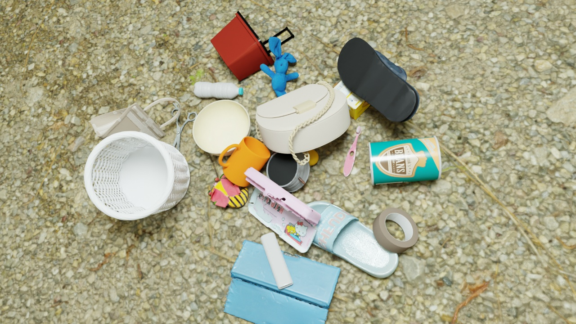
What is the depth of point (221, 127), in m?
1.022
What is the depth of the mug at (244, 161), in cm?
98.3
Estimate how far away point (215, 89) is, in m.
1.110
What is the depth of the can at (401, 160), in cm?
92.6
